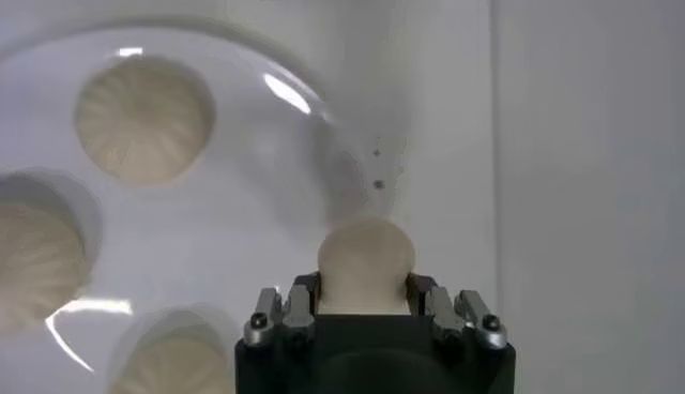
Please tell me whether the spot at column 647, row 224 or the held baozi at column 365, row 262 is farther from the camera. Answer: The spot at column 647, row 224
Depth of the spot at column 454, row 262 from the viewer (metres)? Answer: 0.403 metres
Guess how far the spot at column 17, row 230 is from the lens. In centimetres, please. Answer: 24.5 centimetres
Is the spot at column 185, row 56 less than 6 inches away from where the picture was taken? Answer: No
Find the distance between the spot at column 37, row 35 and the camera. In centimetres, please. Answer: 25.8 centimetres
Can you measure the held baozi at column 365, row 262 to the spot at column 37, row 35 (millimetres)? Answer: 292 millimetres
